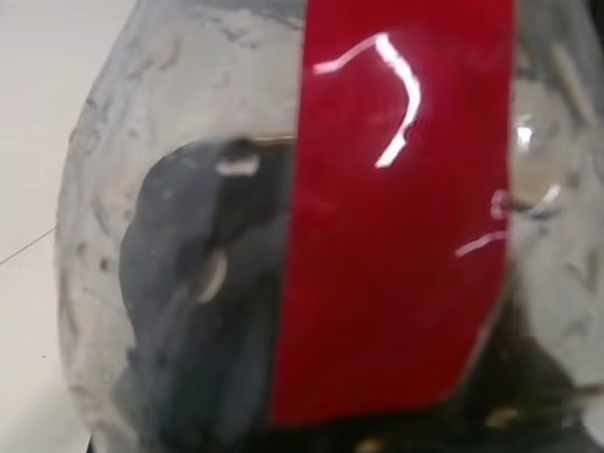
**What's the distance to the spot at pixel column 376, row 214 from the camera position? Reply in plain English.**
The spot at pixel column 376, row 214 is at a depth of 9.0 cm.

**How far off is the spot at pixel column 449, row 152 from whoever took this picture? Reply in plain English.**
The depth of the spot at pixel column 449, row 152 is 10.9 cm.

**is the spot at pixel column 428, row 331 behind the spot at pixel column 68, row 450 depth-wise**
nope

